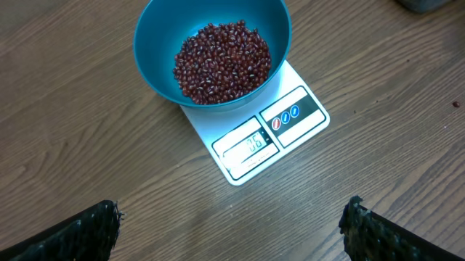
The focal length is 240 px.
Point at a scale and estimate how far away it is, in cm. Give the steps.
Location: (249, 134)
Endpoints: (207, 148), (307, 84)
Span in the image = √((307 − 207)² + (148 − 84)²) = 119 px
True span ≈ 15.3 cm
Distance from the camera = focal length × true span / span in the image = 240 × 15.3 / 119 = 30.9 cm
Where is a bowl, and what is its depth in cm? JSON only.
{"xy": [173, 18], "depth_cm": 29.4}
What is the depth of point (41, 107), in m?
0.366
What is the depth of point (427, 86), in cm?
31.1
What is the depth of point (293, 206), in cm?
28.9
